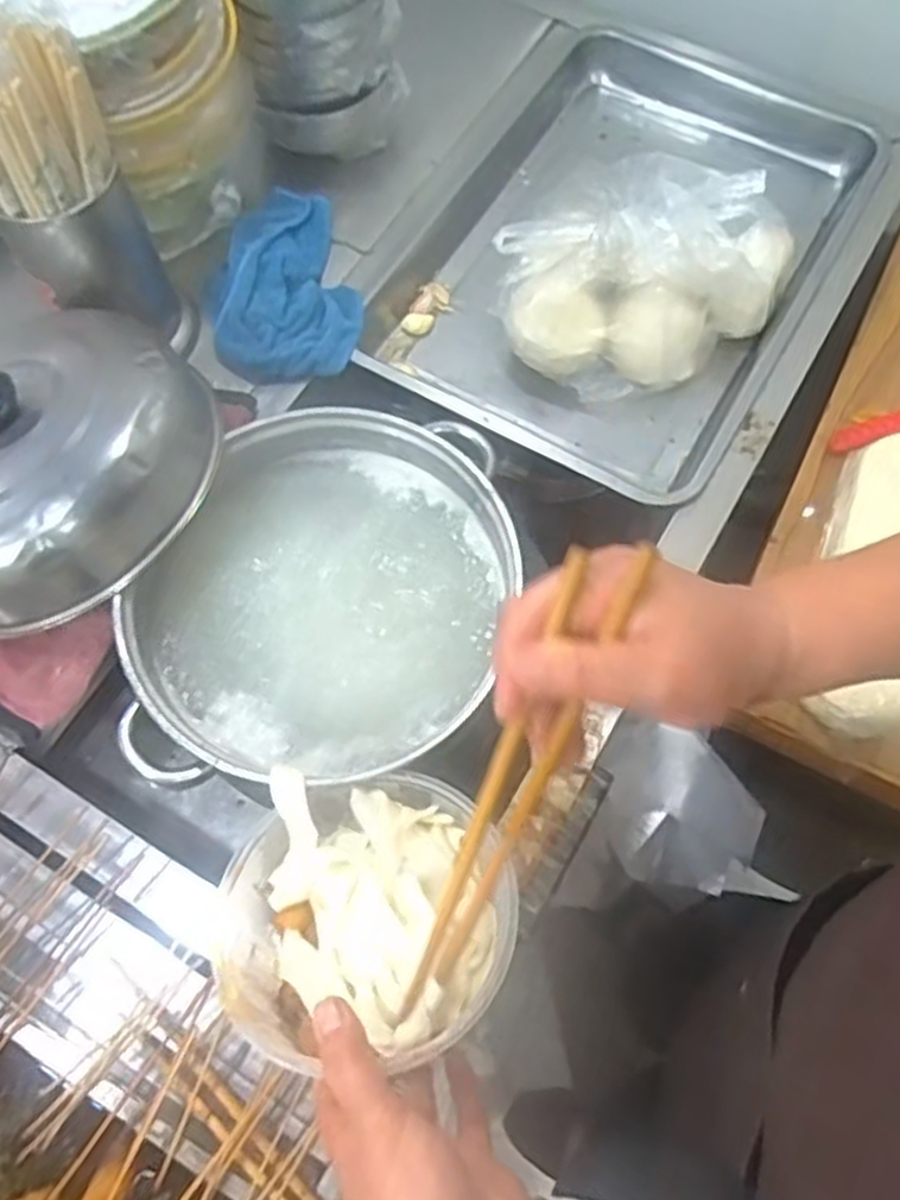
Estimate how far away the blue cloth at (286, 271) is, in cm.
76.2
